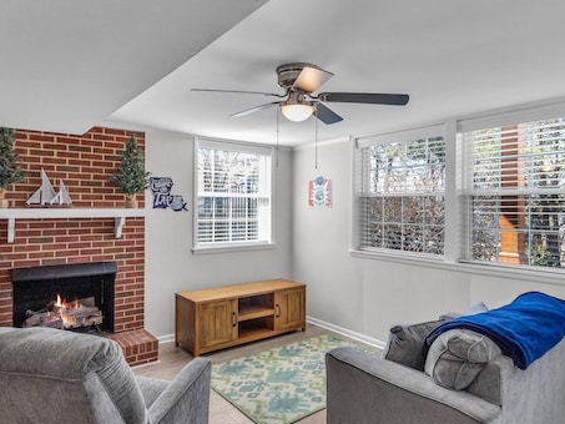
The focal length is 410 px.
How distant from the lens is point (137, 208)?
381 cm

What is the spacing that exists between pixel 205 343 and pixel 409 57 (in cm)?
306

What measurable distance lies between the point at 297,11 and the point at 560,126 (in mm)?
2457

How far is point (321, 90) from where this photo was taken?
2.89 meters

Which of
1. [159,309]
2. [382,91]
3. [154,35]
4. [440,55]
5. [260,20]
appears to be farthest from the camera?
[159,309]

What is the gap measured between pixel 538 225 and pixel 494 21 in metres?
2.01

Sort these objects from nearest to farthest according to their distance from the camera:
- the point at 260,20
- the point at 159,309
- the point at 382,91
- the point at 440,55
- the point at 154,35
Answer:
the point at 154,35, the point at 260,20, the point at 440,55, the point at 382,91, the point at 159,309

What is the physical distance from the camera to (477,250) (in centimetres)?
364

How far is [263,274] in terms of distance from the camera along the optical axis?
199 inches

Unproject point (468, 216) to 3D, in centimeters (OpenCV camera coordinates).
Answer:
(166, 4, 368)

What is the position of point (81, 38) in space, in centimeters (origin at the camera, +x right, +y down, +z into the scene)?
(-68, -59, 138)

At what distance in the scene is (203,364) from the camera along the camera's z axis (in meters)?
2.16

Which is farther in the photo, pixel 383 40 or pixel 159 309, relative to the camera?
pixel 159 309

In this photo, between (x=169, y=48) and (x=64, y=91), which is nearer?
(x=169, y=48)

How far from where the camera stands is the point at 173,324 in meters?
4.31

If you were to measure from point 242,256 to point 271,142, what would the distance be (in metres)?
1.42

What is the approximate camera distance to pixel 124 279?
12.8 feet

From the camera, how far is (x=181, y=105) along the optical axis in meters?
3.22

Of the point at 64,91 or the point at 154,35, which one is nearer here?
the point at 154,35

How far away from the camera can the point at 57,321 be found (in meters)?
3.50

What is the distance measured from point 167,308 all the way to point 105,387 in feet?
9.75

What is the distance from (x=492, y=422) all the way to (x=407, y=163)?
9.26 feet

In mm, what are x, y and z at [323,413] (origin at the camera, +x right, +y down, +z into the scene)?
(294, 1453, 2876)
